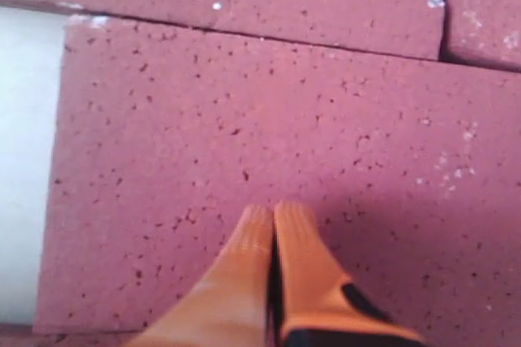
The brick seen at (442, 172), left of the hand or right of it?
I'd say right.
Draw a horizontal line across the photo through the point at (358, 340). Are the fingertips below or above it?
The fingertips appear above the point at (358, 340) in the photo.
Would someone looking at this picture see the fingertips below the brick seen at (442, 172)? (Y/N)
Y.
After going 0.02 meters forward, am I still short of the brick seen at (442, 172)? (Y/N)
Y
